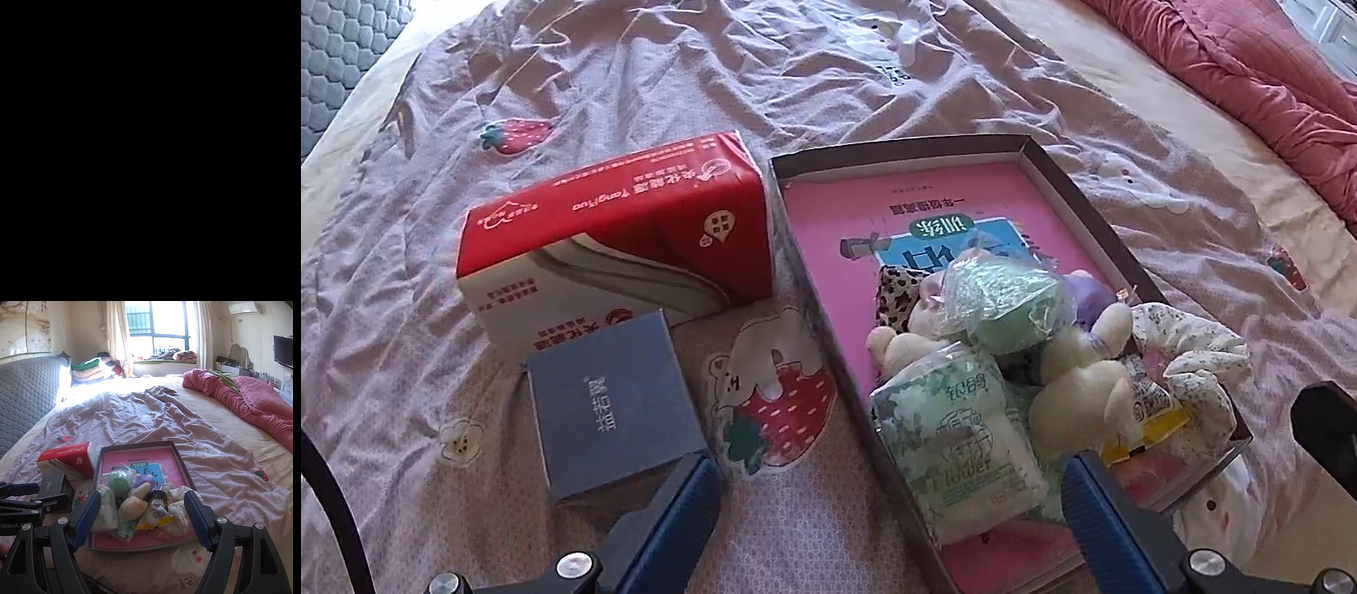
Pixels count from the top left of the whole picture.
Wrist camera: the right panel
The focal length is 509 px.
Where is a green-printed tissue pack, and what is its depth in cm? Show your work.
Pixel: (962, 447)
Opposite edges: (920, 361), (1004, 522)
Size in the image = sqrt((1004 - 920)**2 + (522 - 361)**2) = 182 px
Real size ~ 8.0 cm
Depth = focal length * real size / size in the image = 509 * 8.0 / 182 = 22.4 cm
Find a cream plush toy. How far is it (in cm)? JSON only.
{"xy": [1083, 397], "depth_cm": 21.3}
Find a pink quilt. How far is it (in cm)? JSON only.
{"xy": [1232, 24], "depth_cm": 64.5}
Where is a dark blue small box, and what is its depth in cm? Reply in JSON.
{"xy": [616, 406], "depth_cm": 19.2}
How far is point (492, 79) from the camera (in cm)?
39.0
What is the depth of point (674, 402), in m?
0.20
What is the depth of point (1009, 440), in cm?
20.9
